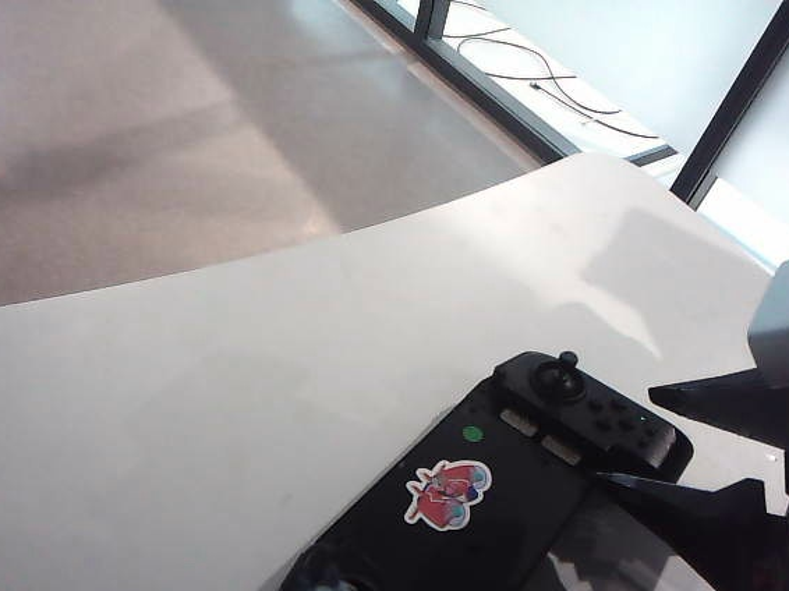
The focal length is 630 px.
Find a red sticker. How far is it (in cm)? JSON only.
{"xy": [448, 488], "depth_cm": 30.3}
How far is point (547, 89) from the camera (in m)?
2.125
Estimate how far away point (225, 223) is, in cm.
147.7
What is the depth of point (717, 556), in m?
0.273
